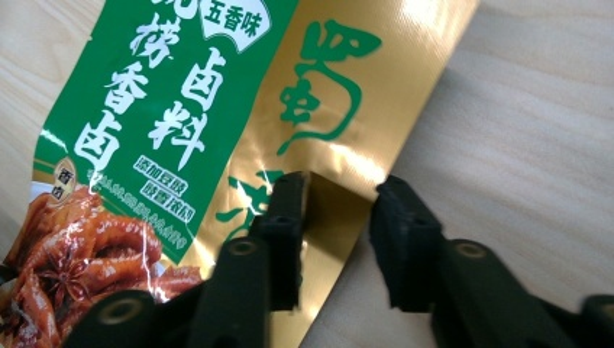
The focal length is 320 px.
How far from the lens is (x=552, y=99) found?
4.12 inches

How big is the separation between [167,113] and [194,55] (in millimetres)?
27

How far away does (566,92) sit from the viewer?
103mm

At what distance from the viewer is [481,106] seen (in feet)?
0.36

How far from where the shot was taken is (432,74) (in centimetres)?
7.8

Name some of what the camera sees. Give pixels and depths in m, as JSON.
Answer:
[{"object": "packet", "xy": [167, 109], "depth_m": 0.134}]

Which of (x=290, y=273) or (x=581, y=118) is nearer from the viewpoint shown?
(x=290, y=273)

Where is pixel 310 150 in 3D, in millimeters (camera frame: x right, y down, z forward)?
(1, -7, 91)

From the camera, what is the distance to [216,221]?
4.91 inches

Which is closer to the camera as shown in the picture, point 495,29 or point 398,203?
point 398,203

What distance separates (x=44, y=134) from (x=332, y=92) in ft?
0.49

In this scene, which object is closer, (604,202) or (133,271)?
(604,202)

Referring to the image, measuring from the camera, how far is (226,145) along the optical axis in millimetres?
125

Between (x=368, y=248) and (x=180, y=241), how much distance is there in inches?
2.99

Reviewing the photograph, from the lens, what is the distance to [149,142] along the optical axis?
0.14 m

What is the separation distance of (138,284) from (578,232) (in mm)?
163

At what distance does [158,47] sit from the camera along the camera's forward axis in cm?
13.8

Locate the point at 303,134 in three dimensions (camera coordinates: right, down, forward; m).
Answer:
(-0.001, -0.012, 0.091)
